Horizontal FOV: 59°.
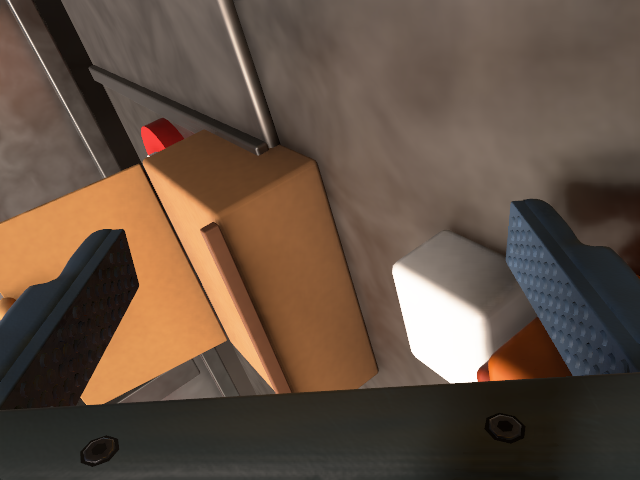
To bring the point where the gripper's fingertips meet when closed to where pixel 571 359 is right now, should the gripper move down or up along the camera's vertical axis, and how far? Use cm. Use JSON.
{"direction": "down", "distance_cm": 2.4}

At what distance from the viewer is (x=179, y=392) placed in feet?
4.09

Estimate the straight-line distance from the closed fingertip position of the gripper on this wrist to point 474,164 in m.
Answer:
0.06

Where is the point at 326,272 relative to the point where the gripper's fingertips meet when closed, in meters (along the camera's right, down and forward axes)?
(0.004, 0.016, 0.143)

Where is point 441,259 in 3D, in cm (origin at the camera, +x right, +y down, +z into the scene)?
(4.3, 0.7, 19.8)

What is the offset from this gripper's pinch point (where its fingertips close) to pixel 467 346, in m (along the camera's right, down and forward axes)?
(0.050, 0.034, 0.022)

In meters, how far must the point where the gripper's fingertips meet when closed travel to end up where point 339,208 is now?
0.12

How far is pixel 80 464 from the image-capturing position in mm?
69

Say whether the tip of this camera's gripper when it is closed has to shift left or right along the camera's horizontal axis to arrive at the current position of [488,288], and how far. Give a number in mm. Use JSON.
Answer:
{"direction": "right", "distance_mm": 55}

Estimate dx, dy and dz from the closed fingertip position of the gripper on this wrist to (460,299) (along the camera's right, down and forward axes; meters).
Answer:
(0.046, 0.018, 0.016)

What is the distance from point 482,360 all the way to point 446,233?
4.9 cm

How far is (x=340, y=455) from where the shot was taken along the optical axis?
2.63 inches

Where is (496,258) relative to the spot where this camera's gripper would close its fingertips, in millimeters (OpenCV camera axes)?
(61, 5, 27)

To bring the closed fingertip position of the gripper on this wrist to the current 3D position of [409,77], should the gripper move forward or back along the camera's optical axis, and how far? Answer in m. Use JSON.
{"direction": "forward", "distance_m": 0.023}

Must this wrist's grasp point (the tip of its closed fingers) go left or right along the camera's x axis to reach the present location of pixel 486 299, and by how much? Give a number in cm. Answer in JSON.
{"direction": "right", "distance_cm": 5.3}

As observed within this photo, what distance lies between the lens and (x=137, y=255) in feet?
1.20

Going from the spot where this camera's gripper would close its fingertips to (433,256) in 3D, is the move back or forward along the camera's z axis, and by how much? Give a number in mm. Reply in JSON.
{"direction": "forward", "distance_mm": 36}

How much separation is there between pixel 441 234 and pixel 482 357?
0.05 m

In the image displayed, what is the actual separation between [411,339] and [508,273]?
53 mm

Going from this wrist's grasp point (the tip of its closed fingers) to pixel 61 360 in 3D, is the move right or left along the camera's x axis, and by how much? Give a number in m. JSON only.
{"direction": "left", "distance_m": 0.055}
